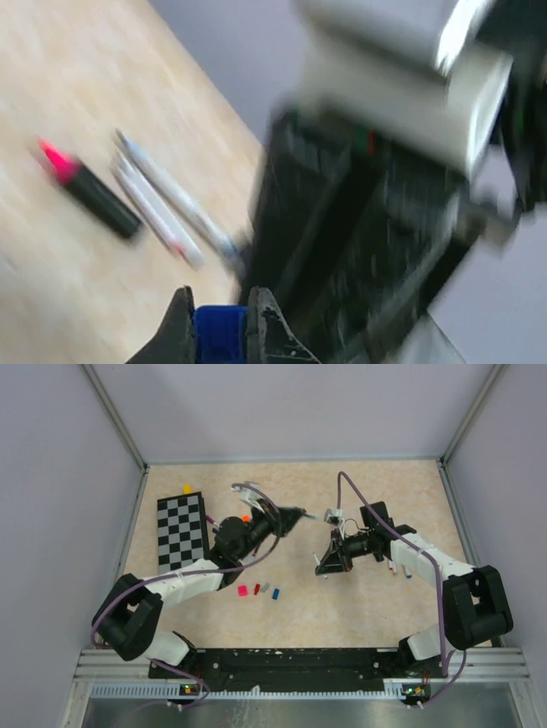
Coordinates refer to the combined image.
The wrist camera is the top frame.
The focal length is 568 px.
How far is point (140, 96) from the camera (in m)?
0.545
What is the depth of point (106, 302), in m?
0.393
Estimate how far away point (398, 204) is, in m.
0.151
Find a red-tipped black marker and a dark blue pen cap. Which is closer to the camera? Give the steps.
Red-tipped black marker: at (88, 188), depth ≈ 41.6 cm
Dark blue pen cap: at (219, 335), depth ≈ 12.2 cm
Compare the depths: 12.2 < 41.6
Closer to the camera: dark blue pen cap
